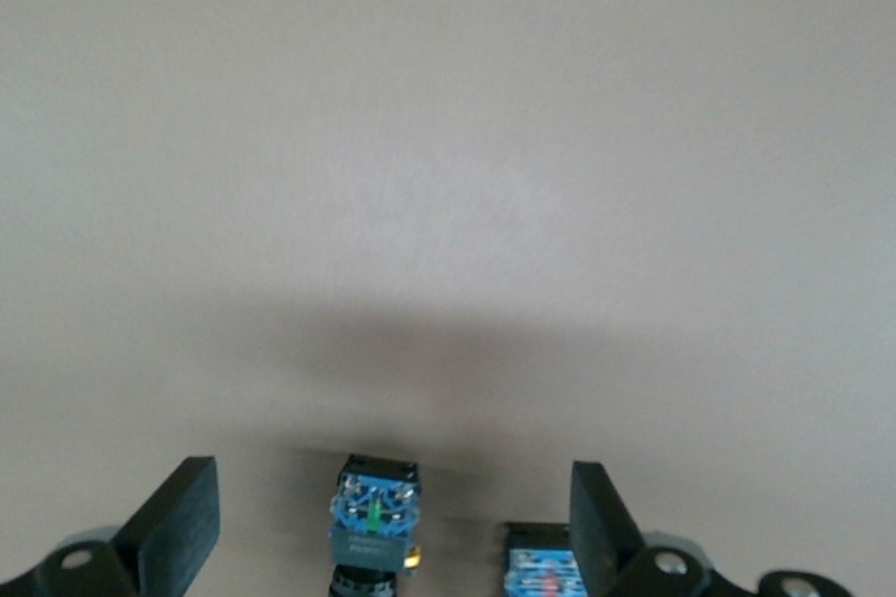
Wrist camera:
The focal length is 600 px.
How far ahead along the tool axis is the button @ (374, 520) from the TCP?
81 millimetres
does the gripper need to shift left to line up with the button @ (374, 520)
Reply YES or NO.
YES
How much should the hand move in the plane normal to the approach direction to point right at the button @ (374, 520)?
16 millimetres to the left, then 60 millimetres down
